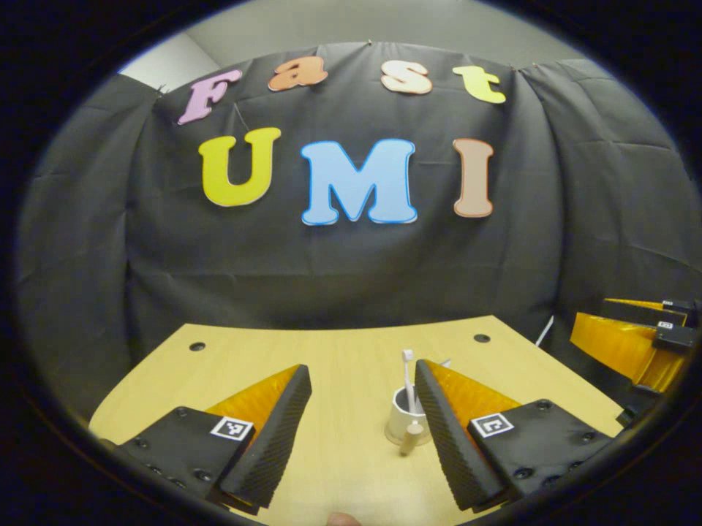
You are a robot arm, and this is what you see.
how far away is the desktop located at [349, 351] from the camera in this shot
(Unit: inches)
It's roughly 24.8 in from the lens.

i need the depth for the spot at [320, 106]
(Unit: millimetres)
Around 554 mm.

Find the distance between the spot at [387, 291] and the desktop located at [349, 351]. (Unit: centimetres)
My estimate is 25.3 cm.

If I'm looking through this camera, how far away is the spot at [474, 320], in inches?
29.3 in or so.

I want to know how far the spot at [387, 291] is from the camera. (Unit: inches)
I'd say 29.6 in.

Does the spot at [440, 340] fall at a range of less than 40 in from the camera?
Yes.

